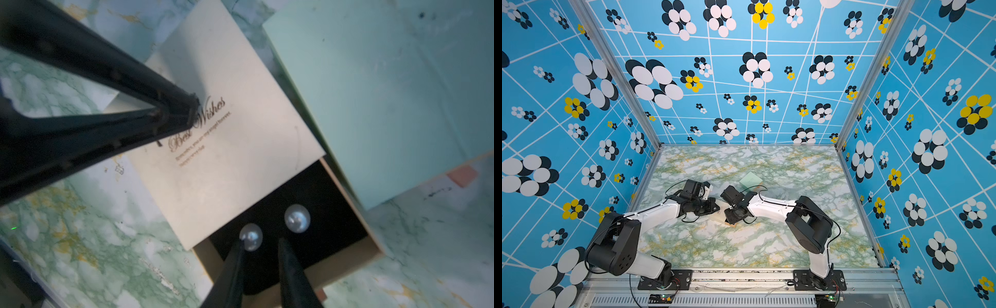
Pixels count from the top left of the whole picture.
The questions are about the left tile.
How far must the jaws travel forward to reach the level of the jewelry box at pixel 235,128? (Unit: millimeters) A rough figure will do.
Answer: 20
What vertical correction in the tool frame aligns the tool tip with the jewelry box at pixel 235,128? (Unit: millimeters) A rough figure will do. Count up as positive.
Answer: 58
Compute the up-down displacement of the mint-green box at pixel 374,94 from the gripper's pointing axis in the gripper's frame. (Unit: millimeters) A rough figure will do. Positive means up.
Answer: 75
Robot, how far forward along the gripper's axis is the mint-green box at pixel 374,94 from your fingertips? (Unit: millimeters) A rough figure will do.
Answer: 13
